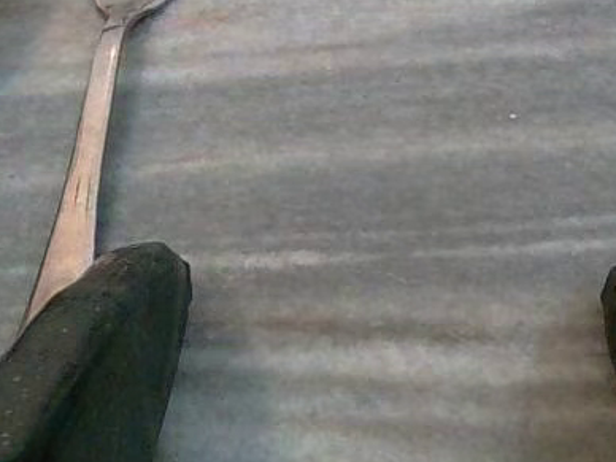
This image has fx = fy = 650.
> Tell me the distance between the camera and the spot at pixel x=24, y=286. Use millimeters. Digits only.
105
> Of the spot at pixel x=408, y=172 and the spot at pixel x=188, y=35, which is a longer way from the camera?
spot at pixel x=188, y=35
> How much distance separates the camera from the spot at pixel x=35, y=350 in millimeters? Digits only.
65
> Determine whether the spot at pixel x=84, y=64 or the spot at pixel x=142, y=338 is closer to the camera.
spot at pixel x=142, y=338
